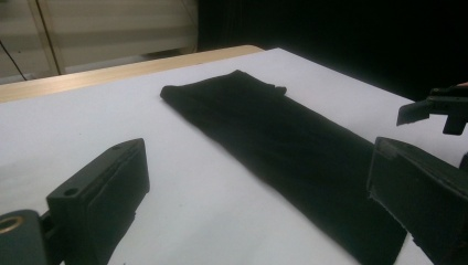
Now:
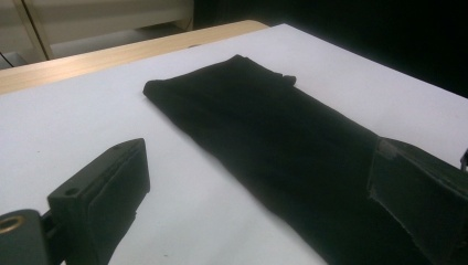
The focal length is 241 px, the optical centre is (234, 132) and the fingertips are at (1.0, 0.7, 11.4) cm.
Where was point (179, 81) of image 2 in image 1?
[189, 87]
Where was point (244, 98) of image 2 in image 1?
[243, 102]
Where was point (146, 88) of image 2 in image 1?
[162, 92]
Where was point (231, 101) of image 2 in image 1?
[232, 103]
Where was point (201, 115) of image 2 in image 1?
[208, 113]
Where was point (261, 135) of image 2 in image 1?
[257, 129]
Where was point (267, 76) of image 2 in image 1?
[262, 86]
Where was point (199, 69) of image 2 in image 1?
[206, 79]
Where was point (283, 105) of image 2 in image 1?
[275, 108]
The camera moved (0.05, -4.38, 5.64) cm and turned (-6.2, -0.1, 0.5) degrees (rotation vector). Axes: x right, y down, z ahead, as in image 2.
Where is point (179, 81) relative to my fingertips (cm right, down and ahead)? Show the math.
In image 1: (189, 87)
Lens distortion: small
With the camera's turn undone = (189, 87) rotated by (6.2, 0.1, -0.5) degrees = (188, 60)
Shift in y = 60 - 81 = -21 px
Pixels from centre = 60 - 132 = -72 px
Depth = (focal length × move down - pixels from centre × move ahead) / shift = (241 × (-4.38) - (-72) × 5.64) / (-21) = (-1055.58 - (-406.08)) / (-21) = -649.5 / (-21) = 30.9 cm
Right of the camera = (x - centre x) × depth / focal length = (179 - 234) × 30.9 / 241 = -7.1 cm
Down from the camera = (y - centre y) × depth / focal length = (81 - 132) × 30.9 / 241 = -6.5 cm
Offset = (right, down, depth) - fingertips = (-7.1, -6.5, 30.9) - (1.0, 0.7, 11.4) = (-8.1, -7.2, 19.5) cm
Between the fingers? no
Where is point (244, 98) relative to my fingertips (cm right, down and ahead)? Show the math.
In image 1: (243, 102)
Lens distortion: small
With the camera's turn undone = (243, 102) rotated by (6.2, 0.1, -0.5) degrees = (243, 75)
Shift in y = 75 - 98 = -23 px
Pixels from centre = 75 - 132 = -57 px
Depth = (focal length × move down - pixels from centre × move ahead) / shift = (241 × (-4.38) - (-57) × 5.64) / (-23) = (-1055.58 - (-321.48)) / (-23) = -734.1 / (-23) = 31.9 cm
Right of the camera = (x - centre x) × depth / focal length = (244 - 234) × 31.9 / 241 = 1.3 cm
Down from the camera = (y - centre y) × depth / focal length = (98 - 132) × 31.9 / 241 = -4.5 cm
Offset = (right, down, depth) - fingertips = (1.3, -4.5, 31.9) - (1.0, 0.7, 11.4) = (0.3, -5.2, 20.5) cm
Between the fingers? no
